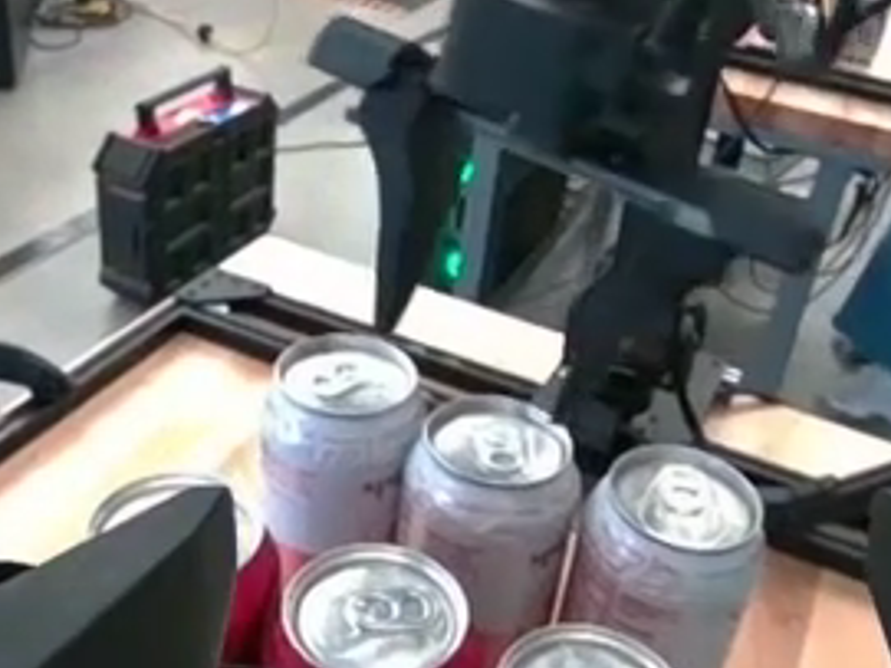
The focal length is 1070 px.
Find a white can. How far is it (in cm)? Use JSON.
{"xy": [346, 406], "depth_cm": 39.5}
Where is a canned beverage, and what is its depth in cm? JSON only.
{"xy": [669, 524], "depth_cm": 36.4}
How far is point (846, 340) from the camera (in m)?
2.380
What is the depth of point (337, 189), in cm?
319.6
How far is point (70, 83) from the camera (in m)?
3.659
